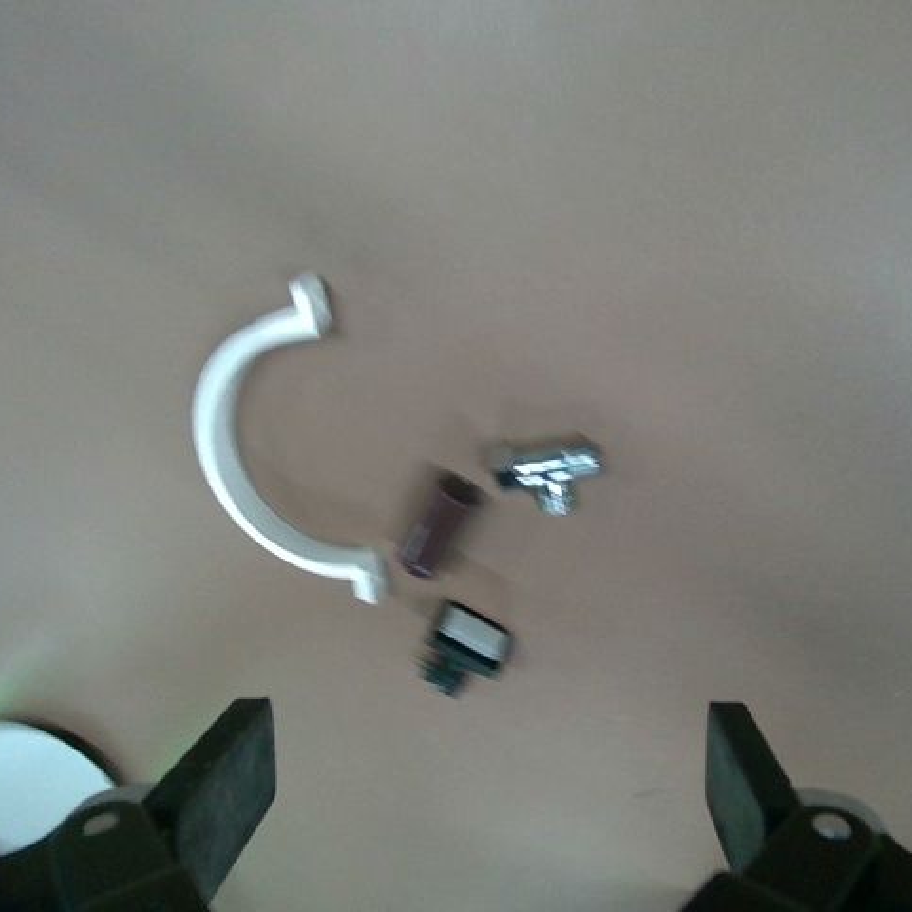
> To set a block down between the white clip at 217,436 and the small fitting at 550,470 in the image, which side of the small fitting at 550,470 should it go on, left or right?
Left.
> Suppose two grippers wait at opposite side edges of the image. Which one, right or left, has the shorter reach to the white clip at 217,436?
Left.
